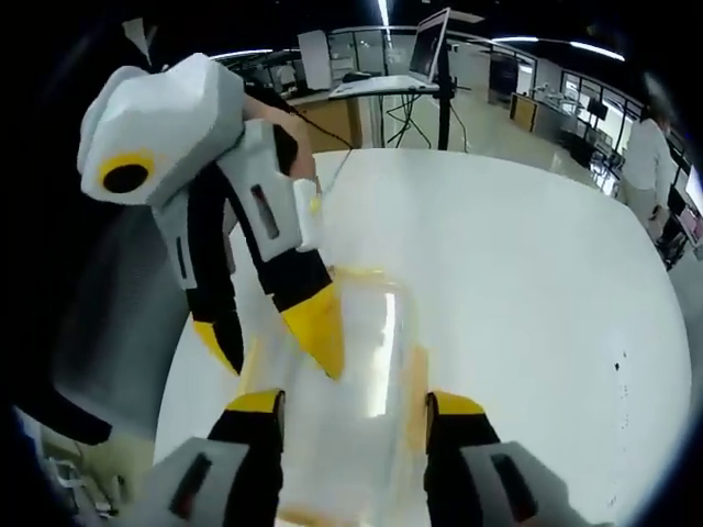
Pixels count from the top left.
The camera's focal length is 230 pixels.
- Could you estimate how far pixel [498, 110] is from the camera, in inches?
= 138.3
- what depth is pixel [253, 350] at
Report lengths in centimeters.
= 22.1
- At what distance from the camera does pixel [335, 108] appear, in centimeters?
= 140.8
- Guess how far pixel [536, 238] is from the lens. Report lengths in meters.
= 0.267
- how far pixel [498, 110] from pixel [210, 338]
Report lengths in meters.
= 6.407
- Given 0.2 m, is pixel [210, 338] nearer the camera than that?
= Yes
